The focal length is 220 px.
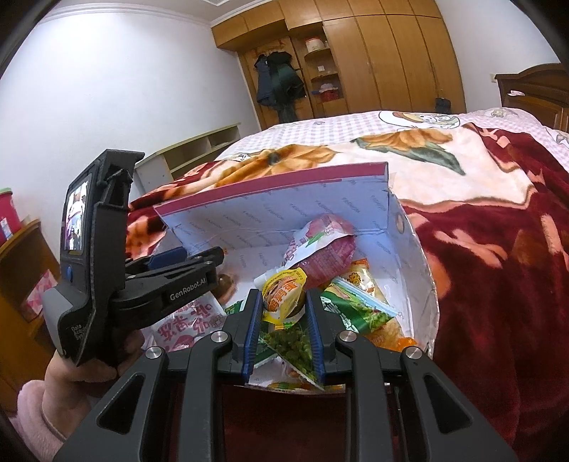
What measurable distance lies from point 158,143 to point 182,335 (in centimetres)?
190.1

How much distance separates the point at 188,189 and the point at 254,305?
0.489 m

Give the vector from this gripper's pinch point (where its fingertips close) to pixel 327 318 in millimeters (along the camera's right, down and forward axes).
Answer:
(18, -1, -38)

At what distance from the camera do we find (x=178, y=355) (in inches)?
2.73

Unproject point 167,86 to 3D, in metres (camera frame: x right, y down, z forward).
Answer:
(-1.129, -1.462, 1.487)

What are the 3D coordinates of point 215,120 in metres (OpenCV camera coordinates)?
(-0.814, -1.379, 2.180)

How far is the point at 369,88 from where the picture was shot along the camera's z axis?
197.4 centimetres

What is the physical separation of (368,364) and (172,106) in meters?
2.290

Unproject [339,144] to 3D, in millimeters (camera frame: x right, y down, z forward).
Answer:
(163, -289, 606)

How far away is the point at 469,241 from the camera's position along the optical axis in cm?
18.5

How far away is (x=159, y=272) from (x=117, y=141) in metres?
1.702

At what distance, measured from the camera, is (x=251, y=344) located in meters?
0.081

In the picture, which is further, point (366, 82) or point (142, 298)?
point (366, 82)

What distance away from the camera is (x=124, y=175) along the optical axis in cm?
9.6

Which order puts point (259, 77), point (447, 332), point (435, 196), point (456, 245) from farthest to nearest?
point (259, 77), point (435, 196), point (456, 245), point (447, 332)

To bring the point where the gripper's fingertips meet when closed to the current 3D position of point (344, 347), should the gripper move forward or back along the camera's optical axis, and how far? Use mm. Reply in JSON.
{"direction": "back", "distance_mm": 56}

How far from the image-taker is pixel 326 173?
0.599 feet

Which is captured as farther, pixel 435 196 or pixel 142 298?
pixel 435 196

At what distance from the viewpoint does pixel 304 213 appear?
0.728ft

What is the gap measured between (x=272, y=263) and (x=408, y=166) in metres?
0.353

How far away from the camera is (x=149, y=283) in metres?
0.112

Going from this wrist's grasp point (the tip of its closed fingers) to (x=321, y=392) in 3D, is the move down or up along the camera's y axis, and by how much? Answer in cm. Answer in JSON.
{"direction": "down", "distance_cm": 4.5}

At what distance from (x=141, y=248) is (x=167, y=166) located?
3.568 ft

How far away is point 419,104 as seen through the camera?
1865mm

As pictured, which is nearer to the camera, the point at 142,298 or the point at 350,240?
the point at 142,298

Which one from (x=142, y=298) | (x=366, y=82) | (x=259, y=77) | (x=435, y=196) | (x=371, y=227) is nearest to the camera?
(x=142, y=298)

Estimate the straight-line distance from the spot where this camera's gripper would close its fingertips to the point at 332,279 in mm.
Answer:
50
